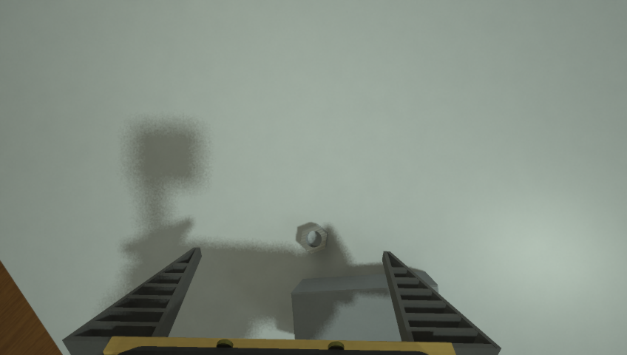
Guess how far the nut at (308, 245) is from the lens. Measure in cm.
Roughly 20.1 cm

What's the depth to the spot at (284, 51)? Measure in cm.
Roughly 22.4 cm

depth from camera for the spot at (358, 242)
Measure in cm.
Roughly 20.4 cm

